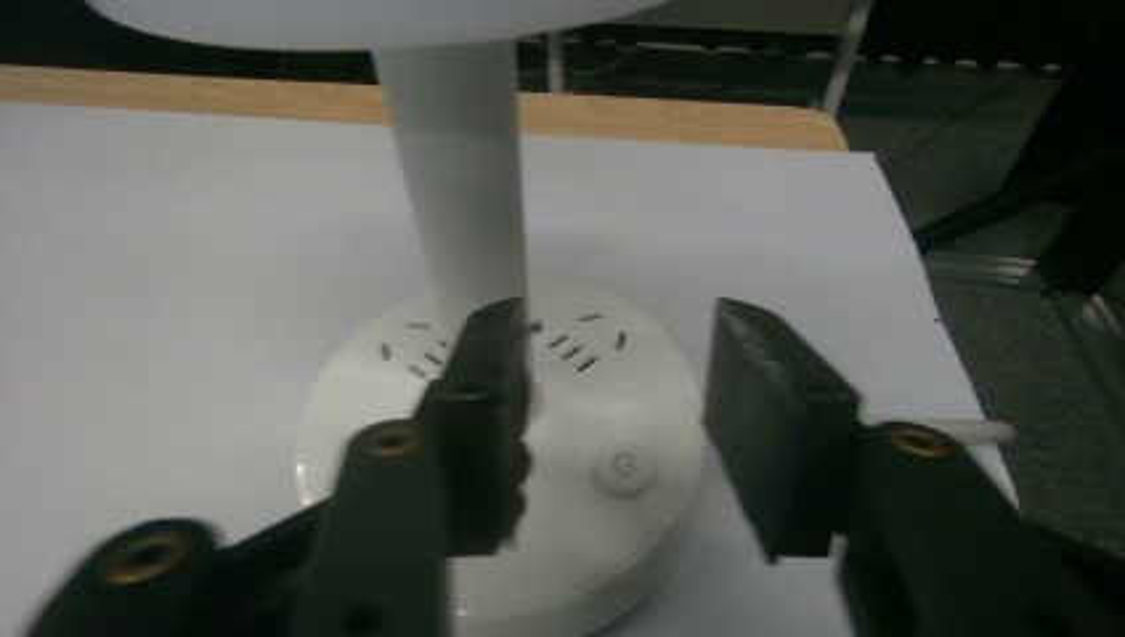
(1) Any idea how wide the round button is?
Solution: 1.6 centimeters.
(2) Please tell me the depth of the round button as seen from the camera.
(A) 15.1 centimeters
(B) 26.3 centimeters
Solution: A
